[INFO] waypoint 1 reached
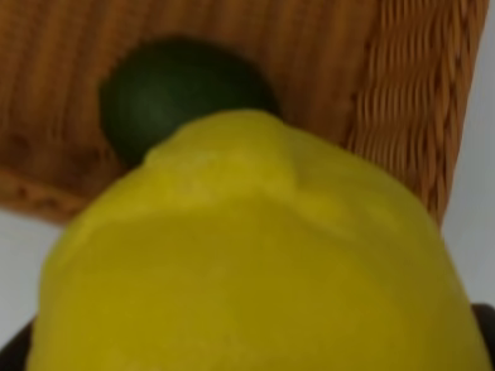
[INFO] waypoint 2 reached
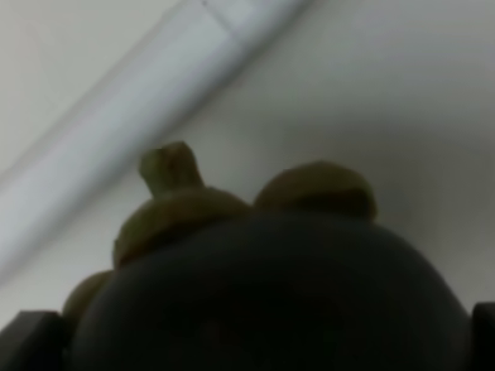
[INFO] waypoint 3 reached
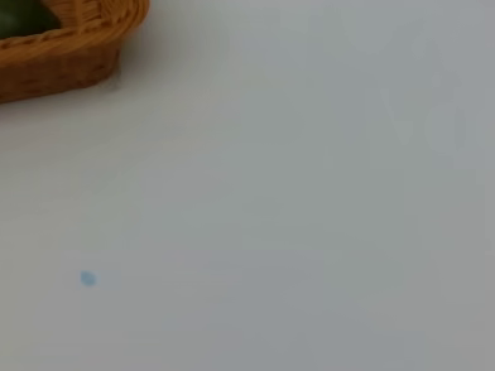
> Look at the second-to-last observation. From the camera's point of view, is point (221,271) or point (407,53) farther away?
Point (407,53).
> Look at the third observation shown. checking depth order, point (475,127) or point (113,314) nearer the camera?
Point (113,314).
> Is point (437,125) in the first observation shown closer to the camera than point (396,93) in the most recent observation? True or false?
True.
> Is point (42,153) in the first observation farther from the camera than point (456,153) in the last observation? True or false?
False.
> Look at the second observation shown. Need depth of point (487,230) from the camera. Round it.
About 16 cm.
